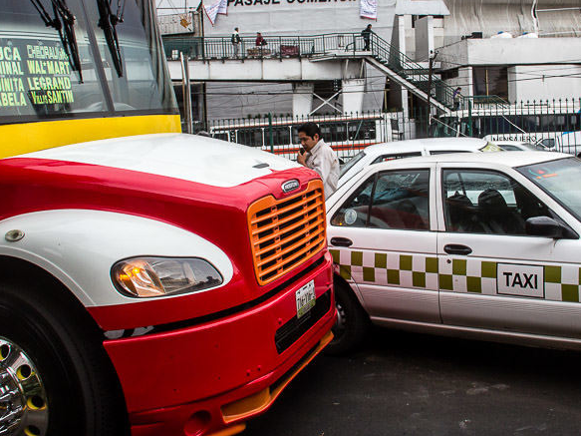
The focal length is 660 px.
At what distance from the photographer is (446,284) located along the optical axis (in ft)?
15.3

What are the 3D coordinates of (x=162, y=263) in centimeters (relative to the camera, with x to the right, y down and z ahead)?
(-60, 21, 318)

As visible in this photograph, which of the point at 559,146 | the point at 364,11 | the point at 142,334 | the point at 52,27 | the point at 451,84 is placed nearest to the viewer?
the point at 142,334

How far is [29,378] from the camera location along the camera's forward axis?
3380 mm

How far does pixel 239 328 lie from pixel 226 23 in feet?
108

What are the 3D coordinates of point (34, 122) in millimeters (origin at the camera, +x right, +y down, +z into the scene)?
(-1477, -557, 3893)

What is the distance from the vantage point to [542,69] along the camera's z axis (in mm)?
39381

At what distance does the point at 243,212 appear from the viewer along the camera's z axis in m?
3.34

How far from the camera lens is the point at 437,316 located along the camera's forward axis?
4.75m

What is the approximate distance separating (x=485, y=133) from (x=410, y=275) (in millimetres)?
18415

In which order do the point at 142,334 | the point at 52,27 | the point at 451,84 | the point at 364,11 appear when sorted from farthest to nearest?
1. the point at 451,84
2. the point at 364,11
3. the point at 52,27
4. the point at 142,334

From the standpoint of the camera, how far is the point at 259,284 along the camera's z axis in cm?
345

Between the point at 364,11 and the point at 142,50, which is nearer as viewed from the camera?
the point at 142,50

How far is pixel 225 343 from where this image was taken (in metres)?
3.24

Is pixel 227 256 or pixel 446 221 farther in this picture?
pixel 446 221

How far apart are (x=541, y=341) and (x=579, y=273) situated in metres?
0.55

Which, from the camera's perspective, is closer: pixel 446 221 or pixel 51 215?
pixel 51 215

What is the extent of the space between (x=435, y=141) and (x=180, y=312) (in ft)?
26.4

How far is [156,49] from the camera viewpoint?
4961 millimetres

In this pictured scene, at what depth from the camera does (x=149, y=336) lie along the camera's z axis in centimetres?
314

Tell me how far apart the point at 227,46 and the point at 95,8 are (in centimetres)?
2980

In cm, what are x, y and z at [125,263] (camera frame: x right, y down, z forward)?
(-77, 21, 314)

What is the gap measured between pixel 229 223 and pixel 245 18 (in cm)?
3282
